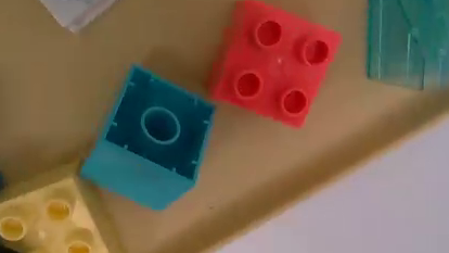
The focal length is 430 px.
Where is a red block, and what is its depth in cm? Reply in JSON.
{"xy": [274, 63], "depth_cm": 13.3}
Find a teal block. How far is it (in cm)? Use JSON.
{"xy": [150, 150], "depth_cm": 13.4}
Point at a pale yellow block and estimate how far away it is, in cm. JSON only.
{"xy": [58, 235], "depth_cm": 14.4}
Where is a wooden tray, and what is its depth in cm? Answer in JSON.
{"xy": [256, 213], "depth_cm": 16.5}
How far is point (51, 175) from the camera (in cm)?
14.9
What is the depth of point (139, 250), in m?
0.170
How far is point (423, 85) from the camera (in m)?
0.151
